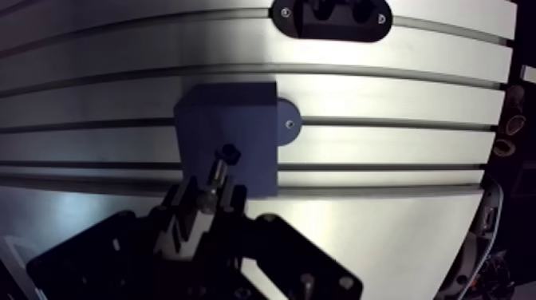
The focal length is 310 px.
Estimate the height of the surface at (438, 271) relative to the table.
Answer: Its height is 15mm.
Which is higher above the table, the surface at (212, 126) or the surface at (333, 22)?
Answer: It's the surface at (212, 126).
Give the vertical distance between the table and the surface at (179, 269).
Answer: Its height is 203mm.
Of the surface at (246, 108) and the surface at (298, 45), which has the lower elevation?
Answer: It's the surface at (298, 45).
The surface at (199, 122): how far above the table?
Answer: Its height is 69mm.
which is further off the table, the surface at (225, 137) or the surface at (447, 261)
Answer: The surface at (225, 137) is higher.
